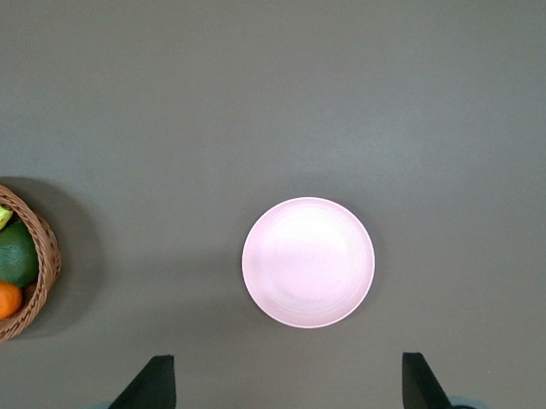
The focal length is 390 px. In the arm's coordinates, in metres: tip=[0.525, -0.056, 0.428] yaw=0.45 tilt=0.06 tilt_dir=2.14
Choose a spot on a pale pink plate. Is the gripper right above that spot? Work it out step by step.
Pale pink plate: pixel (309, 261)
Going straight down, the gripper lands at: (306, 243)
Error right in the image: about 0.004 m
Error up in the image: about -0.029 m
Image right, in the arm's axes = (cos(yaw), sin(yaw)) = (cos(0.45), sin(0.45)) = (0.900, 0.435)
Image up, in the arm's axes = (-sin(yaw), cos(yaw)) = (-0.435, 0.900)
Move = error right * image right + error up * image up = 0.004 * (0.900, 0.435) + (-0.029) * (-0.435, 0.900) = (0.016, -0.024) m
New position = tip + move = (0.525, -0.056) + (0.016, -0.024) = (0.541, -0.080) m
Length of the move = sqrt(0.016^2 + (-0.024)^2) = 0.029 m
Lined up (within 0.02 m)? 0.029 >= 0.02, so no
